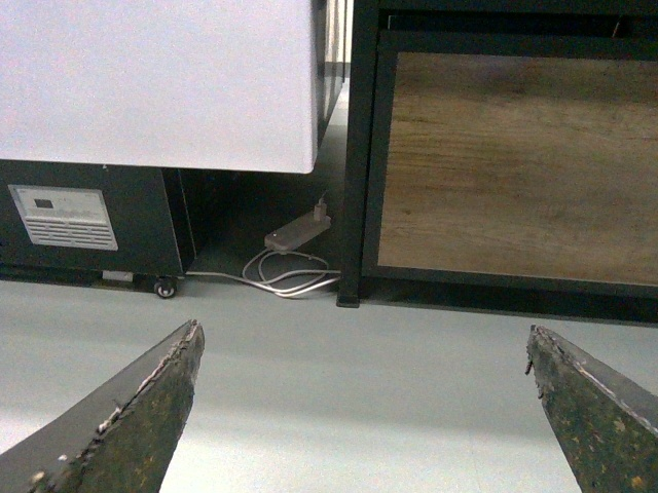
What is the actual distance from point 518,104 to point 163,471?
74.6 cm

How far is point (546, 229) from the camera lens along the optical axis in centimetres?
79.7

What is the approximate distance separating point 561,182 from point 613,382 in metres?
0.77

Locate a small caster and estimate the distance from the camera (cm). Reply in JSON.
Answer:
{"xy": [165, 291], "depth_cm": 95.3}

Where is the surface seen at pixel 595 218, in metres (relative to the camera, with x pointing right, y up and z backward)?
(0.508, 0.061, -0.770)

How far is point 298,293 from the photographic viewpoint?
0.97 m

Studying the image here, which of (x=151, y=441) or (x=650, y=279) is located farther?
(x=650, y=279)

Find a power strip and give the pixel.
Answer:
(298, 234)

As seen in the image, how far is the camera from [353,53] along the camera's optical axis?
653mm

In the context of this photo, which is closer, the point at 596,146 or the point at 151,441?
the point at 151,441

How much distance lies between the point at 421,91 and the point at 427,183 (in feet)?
0.53

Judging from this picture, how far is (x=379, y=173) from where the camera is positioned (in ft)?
2.49

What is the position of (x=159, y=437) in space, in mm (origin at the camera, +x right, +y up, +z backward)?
(-33, -37, -80)

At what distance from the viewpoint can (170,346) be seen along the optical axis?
85 millimetres

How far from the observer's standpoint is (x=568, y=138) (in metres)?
0.70

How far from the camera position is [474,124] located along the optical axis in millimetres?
691

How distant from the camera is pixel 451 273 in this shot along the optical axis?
87.1 cm

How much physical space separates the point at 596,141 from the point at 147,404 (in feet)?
2.70
